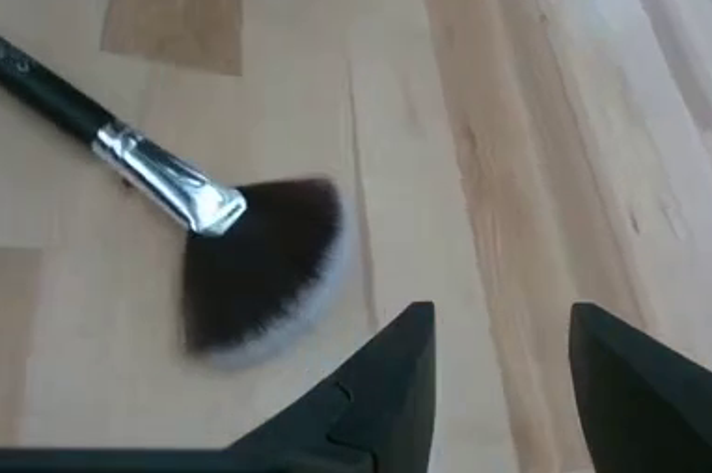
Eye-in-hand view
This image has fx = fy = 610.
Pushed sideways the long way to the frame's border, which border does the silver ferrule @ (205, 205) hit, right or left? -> right
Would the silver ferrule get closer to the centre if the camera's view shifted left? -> yes
